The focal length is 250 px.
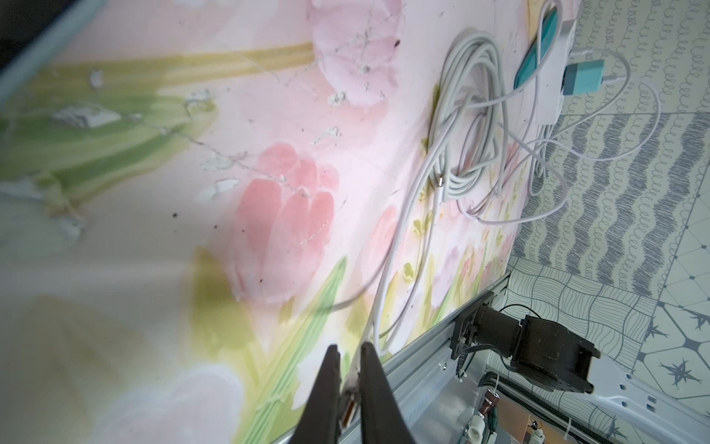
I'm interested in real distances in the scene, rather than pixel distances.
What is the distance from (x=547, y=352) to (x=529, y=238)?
1.239 ft

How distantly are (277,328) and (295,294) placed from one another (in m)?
0.018

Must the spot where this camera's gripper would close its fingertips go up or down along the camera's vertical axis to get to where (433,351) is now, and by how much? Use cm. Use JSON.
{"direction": "down", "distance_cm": 11.9}

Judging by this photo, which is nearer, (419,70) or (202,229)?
(202,229)

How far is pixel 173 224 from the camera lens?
8.7 centimetres

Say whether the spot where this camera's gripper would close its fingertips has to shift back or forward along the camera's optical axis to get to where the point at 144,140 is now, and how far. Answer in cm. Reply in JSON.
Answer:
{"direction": "back", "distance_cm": 1.9}

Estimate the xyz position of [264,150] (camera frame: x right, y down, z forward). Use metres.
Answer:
(-0.036, -0.026, 0.105)

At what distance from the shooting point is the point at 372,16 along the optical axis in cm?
13.0

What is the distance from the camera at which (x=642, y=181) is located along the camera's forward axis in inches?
20.34

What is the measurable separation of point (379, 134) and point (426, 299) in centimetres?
19.2

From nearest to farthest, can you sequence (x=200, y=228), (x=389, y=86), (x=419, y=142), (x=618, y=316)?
(x=200, y=228), (x=389, y=86), (x=419, y=142), (x=618, y=316)

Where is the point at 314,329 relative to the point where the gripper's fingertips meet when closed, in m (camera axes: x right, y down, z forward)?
(-0.023, 0.015, 0.058)

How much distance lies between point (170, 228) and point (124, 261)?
0.050 feet

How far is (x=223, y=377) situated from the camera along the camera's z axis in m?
0.117

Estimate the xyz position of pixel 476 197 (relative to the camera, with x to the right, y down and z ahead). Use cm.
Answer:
(16.1, -2.3, 31.7)

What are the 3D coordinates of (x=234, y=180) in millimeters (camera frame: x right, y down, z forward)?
(-46, -13, 99)

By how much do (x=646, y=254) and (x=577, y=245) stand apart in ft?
0.346

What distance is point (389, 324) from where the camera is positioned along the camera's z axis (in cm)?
22.4

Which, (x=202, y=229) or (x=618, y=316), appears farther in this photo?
(x=618, y=316)

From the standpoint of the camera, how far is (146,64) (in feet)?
0.239

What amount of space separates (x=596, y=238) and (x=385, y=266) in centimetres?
64.8

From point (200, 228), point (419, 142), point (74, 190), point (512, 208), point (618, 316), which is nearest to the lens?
point (74, 190)

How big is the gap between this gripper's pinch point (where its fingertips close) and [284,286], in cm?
5.1

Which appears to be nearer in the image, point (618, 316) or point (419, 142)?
point (419, 142)

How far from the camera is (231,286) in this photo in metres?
0.108

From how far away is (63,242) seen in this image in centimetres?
6.9

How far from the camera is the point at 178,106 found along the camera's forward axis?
0.081 meters
